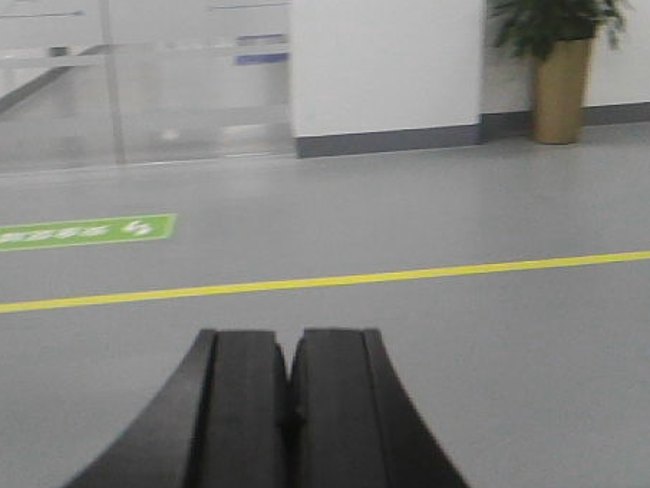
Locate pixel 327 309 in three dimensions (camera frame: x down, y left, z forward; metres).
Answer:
(0.188, -0.007, 2.081)

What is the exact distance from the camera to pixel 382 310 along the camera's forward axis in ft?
6.77

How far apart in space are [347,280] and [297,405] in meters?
2.14

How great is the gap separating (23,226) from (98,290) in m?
0.77

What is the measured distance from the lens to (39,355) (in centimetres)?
189.0

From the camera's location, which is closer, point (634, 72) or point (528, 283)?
point (528, 283)

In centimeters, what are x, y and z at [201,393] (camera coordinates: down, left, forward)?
(2.4, 2.0, 11.3)

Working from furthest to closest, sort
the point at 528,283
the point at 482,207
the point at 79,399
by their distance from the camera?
1. the point at 482,207
2. the point at 528,283
3. the point at 79,399

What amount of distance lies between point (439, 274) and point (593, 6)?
1.82 m

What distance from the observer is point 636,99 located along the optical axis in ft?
12.60

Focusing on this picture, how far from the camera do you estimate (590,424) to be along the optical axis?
1.60m

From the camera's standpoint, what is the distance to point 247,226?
2.70 metres

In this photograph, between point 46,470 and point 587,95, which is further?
point 587,95

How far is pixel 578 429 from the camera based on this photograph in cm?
157.9

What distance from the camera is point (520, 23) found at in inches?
134.25

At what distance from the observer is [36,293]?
2.23 metres

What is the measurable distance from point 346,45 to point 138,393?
2.21 metres

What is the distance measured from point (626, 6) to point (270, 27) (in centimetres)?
183.9

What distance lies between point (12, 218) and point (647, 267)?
92.82 inches

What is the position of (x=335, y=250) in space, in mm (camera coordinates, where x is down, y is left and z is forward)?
(22, -34, 2462)

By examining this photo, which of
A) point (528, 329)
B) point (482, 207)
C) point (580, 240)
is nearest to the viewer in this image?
point (528, 329)

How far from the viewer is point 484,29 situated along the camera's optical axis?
11.726 ft

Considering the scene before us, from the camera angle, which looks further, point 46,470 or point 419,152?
point 419,152
